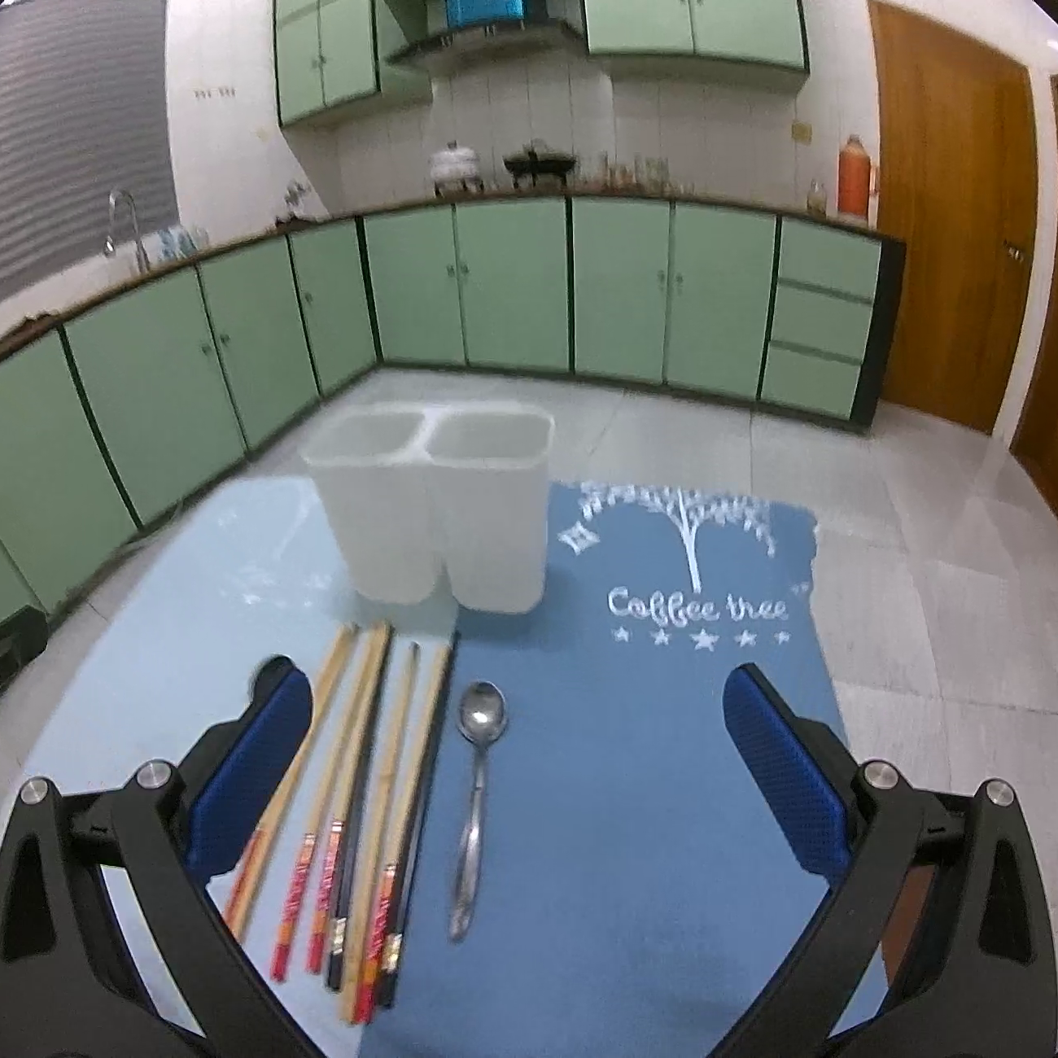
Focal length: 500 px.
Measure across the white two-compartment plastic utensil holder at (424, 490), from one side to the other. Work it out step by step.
Real span ~ 13.7 cm
Opposite edges: (419, 601), (430, 404)
Span in the image = sqrt((430 - 419)**2 + (601 - 404)**2) = 197 px
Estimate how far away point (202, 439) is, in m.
1.370
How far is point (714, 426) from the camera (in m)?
1.624
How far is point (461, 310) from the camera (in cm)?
190.4
